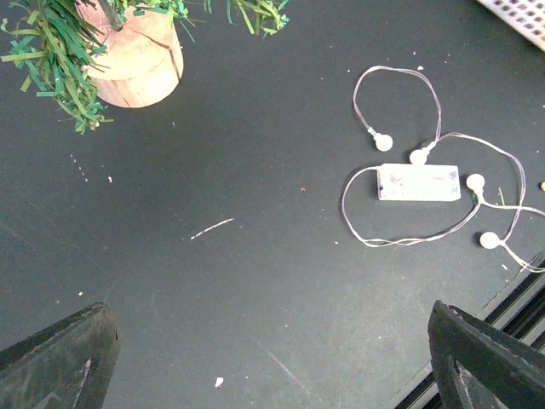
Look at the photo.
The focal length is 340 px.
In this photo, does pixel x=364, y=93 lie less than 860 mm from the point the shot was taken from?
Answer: Yep
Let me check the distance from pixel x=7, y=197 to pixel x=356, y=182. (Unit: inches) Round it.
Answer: Looks like 12 in.
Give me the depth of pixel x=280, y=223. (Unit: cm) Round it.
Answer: The camera is 31 cm from pixel x=280, y=223.
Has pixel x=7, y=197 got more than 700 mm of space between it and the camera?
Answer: Nope
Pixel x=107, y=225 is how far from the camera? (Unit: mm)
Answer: Somewhere near 295 mm.
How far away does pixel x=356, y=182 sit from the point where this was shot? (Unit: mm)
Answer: It's 325 mm away.
